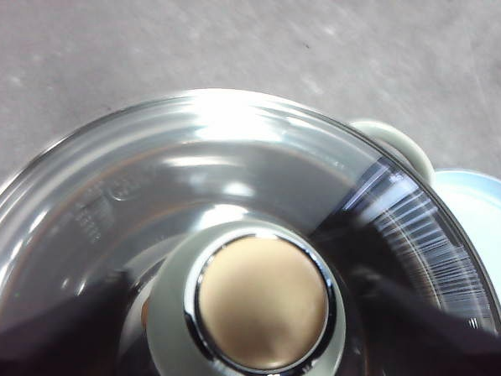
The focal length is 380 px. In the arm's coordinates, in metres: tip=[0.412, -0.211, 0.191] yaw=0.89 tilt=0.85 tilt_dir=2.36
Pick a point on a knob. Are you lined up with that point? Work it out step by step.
Knob: pixel (260, 312)
Spot straight below the gripper: (240, 278)
Error right in the image ≈ 0.004 m
Error up in the image ≈ -0.014 m
Image right, in the arm's axes = (cos(yaw), sin(yaw)) = (cos(0.89), sin(0.89)) = (0.629, 0.777)
Image up, in the arm's axes = (-sin(yaw), cos(yaw)) = (-0.777, 0.629)
Move = error right × image right + error up × image up = 0.004 × (0.629, 0.777) + (-0.014) × (-0.777, 0.629) = (0.013, -0.006) m
New position = tip + move = (0.412, -0.211) + (0.013, -0.006) = (0.425, -0.217) m
Distance to move = √(0.013² + (-0.006)²) = 0.014 m
Lined up (within 0.02 m)? 0.014 < 0.02, so yes
